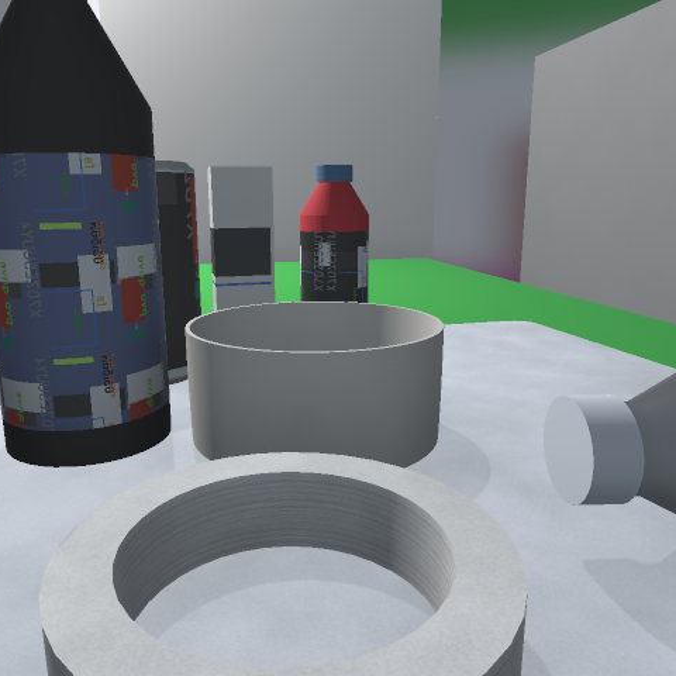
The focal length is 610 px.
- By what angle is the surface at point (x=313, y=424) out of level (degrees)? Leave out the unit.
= 89
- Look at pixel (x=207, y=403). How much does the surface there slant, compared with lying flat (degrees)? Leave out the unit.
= 89
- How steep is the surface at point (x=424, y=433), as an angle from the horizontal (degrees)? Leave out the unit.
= 88
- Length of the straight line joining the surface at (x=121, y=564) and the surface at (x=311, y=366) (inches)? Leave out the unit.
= 3.7
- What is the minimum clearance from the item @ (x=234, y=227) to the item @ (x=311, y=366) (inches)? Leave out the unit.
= 5.6
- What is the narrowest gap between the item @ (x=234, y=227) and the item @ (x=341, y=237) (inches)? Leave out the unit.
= 1.4
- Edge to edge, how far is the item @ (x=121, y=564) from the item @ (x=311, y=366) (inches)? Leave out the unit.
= 1.1
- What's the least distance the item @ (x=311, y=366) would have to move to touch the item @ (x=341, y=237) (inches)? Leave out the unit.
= 6.8
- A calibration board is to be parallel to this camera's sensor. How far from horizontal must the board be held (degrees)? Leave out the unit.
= 77
